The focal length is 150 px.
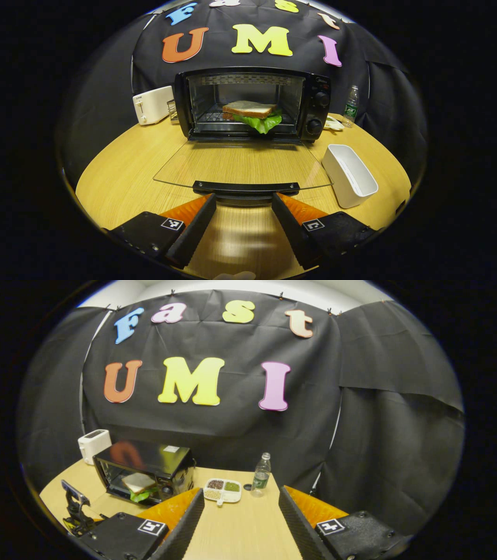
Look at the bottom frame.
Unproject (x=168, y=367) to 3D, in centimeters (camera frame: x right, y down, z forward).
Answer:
(-45.0, -35.2, 72.2)

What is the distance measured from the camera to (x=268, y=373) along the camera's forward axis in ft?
2.616

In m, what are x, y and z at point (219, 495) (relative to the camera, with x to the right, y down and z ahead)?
(-0.113, 0.339, 0.525)

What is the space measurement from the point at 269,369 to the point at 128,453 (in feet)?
2.689

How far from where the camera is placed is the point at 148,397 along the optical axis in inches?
28.48

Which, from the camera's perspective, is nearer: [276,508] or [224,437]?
[276,508]

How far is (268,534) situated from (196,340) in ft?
3.575

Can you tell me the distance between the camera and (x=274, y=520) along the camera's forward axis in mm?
414

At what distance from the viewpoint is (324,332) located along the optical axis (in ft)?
2.551

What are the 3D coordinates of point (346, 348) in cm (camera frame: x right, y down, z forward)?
(67.2, -56.5, 74.5)

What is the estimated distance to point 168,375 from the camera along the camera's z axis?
73.0cm

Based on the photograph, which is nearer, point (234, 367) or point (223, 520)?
point (223, 520)

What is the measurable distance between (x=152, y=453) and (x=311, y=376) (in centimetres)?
92.6

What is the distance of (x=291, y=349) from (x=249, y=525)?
39.56 inches

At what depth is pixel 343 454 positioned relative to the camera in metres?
0.747

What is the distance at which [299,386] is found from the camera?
2.704ft

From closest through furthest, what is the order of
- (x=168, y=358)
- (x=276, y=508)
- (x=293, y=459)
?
(x=276, y=508) → (x=168, y=358) → (x=293, y=459)

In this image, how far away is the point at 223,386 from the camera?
0.793 m

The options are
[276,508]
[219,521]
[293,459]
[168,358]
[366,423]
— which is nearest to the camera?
[219,521]

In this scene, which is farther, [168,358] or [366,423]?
[168,358]

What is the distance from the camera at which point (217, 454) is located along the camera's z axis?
83.1cm

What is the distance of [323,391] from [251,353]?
1.619 ft

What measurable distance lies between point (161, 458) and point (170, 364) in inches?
23.63
